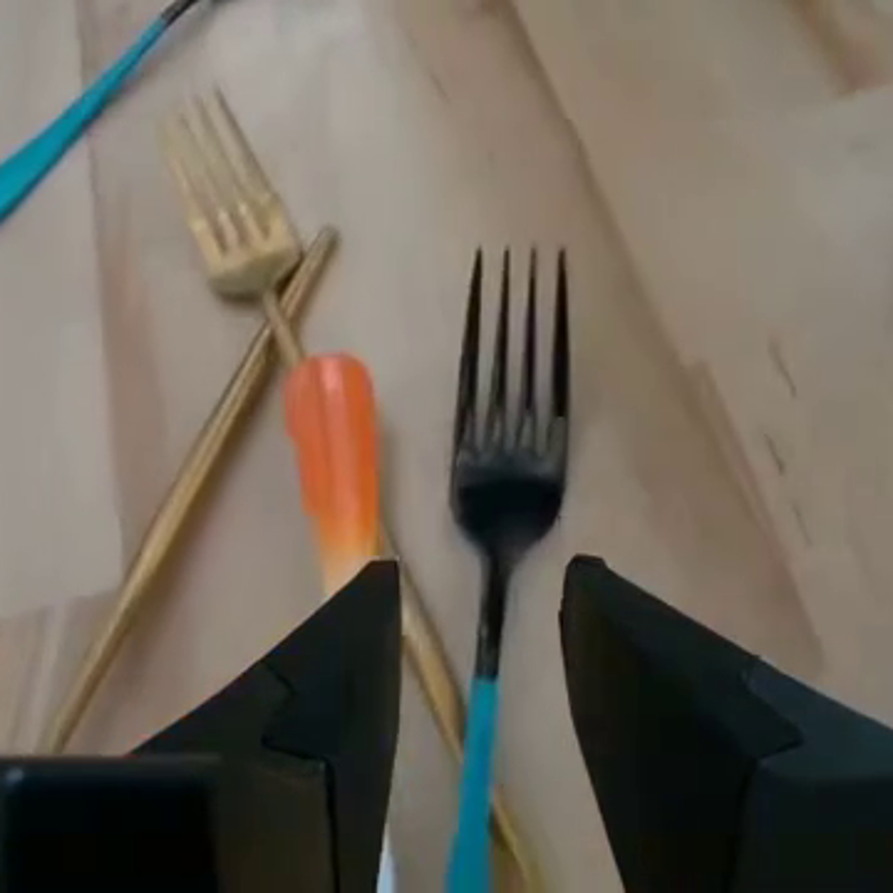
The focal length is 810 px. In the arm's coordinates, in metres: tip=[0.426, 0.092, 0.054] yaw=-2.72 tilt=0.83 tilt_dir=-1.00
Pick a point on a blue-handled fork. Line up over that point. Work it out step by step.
Blue-handled fork: pixel (509, 445)
Going straight down, the gripper lands at: (512, 676)
Gap right in the picture ≈ 0.002 m
Gap up in the picture ≈ 0.049 m
Picture right, in the arm's axes = (cos(yaw), sin(yaw)) = (cos(-2.72), sin(-2.72)) = (-0.912, -0.409)
Picture up, in the arm's axes = (-sin(yaw), cos(yaw)) = (0.409, -0.912)
Move = gap right × picture right + gap up × picture up = 0.002 × (-0.912, -0.409) + 0.049 × (0.409, -0.912) = (0.018, -0.046) m
Goal = tip + move = (0.426, 0.092) + (0.018, -0.046) = (0.444, 0.046) m
Length of the move = √(0.018² + (-0.046)²) = 0.049 m
Already lined up (within 0.02 m)? 0.049 ≥ 0.02, so no
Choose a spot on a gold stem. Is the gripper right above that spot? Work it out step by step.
Gold stem: pixel (246, 385)
Going straight down, the gripper lands at: (512, 676)
Gap right in the picture ≈ -0.062 m
Gap up in the picture ≈ 0.070 m
Picture right, in the arm's axes = (cos(yaw), sin(yaw)) = (cos(-2.72), sin(-2.72)) = (-0.912, -0.409)
Picture up, in the arm's axes = (-sin(yaw), cos(yaw)) = (0.409, -0.912)
Move = gap right × picture right + gap up × picture up = -0.062 × (-0.912, -0.409) + 0.070 × (0.409, -0.912) = (0.085, -0.038) m
Goal = tip + move = (0.426, 0.092) + (0.085, -0.038) = (0.511, 0.054) m
Length of the move = √(0.085² + (-0.038)²) = 0.093 m
Lined up (within 0.02 m)? 0.093 ≥ 0.02, so no
